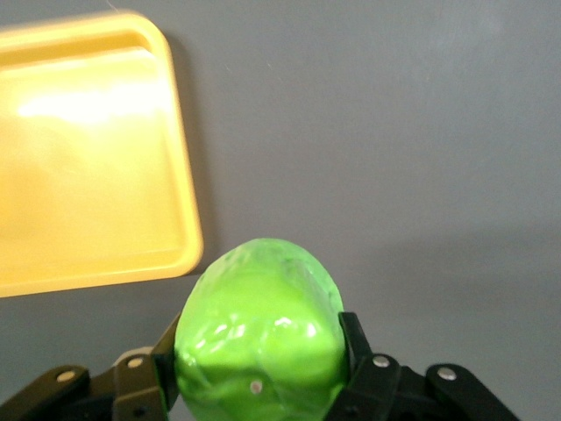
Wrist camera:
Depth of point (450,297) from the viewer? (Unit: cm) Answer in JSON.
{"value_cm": 39.5}
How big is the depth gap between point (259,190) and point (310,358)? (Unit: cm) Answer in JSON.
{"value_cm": 26.5}
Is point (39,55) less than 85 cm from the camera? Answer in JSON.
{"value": true}
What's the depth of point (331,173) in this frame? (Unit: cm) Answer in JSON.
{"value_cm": 37.5}
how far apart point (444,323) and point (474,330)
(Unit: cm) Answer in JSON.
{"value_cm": 3.7}
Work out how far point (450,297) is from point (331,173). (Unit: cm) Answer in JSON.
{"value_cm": 20.2}
